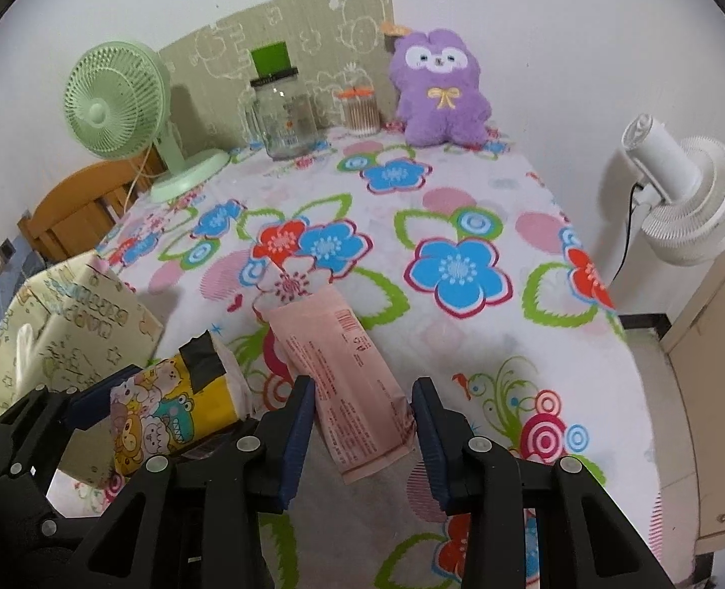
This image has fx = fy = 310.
Q1. Give me the direct distance from the pink packet at (352,386) to the surface at (144,267). No need to be exact. Answer in a sentence.
A1. Going straight from the pink packet at (352,386) to the surface at (144,267) covers 336 millimetres.

Q2. Give me the direct distance from the surface at (320,358) to the surface at (266,436). No need to be exact. Answer in a sentence.
A2. Going straight from the surface at (320,358) to the surface at (266,436) covers 52 millimetres.

Q3. Give me the direct distance from the surface at (481,360) to the surface at (401,570). No need to be exact. Answer in a sentence.
A3. Going straight from the surface at (481,360) to the surface at (401,570) covers 127 millimetres.

Q4. Give me the direct distance from the surface at (354,50) to the surface at (554,252). No need to be exact. Answer in a sentence.
A4. Going straight from the surface at (354,50) to the surface at (554,252) covers 458 millimetres.

Q5. How far away from the viewer does the surface at (481,360) sit? No need to be exact. Answer in a sentence.
A5. The range from the camera to the surface at (481,360) is 173 millimetres.

Q6. Can you tell if the pink packet at (352,386) is more than 80 millimetres away from the camera? Return a boolean.
A6. true

Q7. Compare the depth of the surface at (554,252) and the surface at (354,50); which is closer to the camera? Answer in a sentence.
A7. From the camera's viewpoint, the closer of the surface at (554,252) and the surface at (354,50) is the surface at (554,252).

